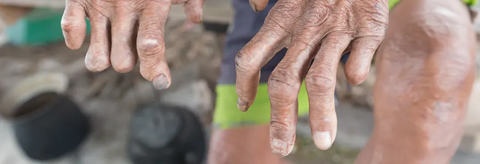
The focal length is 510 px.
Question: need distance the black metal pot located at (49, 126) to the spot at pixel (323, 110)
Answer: 1.01m

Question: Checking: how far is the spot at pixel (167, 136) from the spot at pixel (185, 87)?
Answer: 0.39m

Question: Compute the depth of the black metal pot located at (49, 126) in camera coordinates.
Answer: 1.37m

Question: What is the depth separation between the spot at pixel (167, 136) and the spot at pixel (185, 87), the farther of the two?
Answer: 0.38m

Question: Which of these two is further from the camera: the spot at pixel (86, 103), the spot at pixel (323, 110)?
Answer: The spot at pixel (86, 103)

